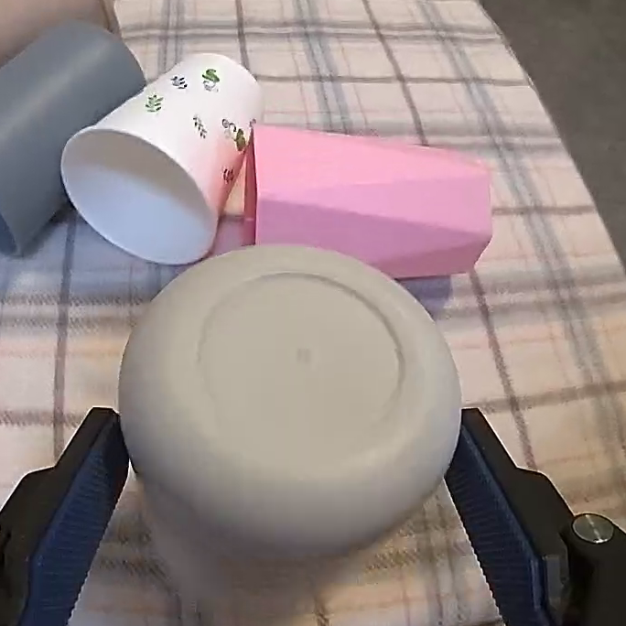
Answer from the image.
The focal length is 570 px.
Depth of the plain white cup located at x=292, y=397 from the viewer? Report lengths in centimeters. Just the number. 9.9
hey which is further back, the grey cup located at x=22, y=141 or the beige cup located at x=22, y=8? beige cup
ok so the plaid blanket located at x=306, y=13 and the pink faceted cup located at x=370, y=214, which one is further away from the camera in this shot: plaid blanket
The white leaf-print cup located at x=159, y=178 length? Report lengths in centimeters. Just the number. 9.2
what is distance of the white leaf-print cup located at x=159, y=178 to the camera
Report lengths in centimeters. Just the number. 21.1
